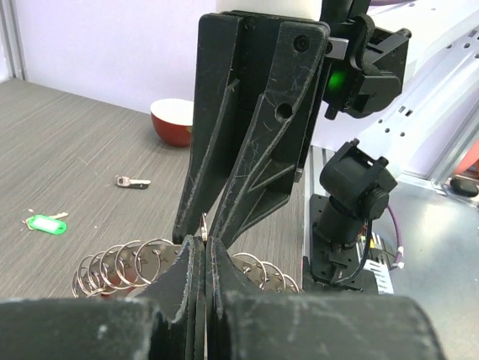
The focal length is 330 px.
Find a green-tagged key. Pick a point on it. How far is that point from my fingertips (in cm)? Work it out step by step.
Where the fingertips would meet: pixel (204, 244), depth ~ 14.9 cm
Green-tagged key: pixel (41, 222), depth ~ 43.4 cm
Forward = object depth - fingertip depth = 43.4 - 14.9 = 28.5 cm
Right of the fingertips ~ -22.2 cm
Down from the fingertips ~ 0.7 cm
Straight-line distance = sqrt(forward**2 + right**2 + down**2) = sqrt(28.5**2 + (-22.2)**2 + 0.7**2) = 36.1 cm
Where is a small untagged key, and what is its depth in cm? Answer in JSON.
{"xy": [124, 181], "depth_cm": 53.0}
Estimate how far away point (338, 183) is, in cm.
43.1
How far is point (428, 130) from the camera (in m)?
0.39
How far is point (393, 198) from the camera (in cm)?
63.9
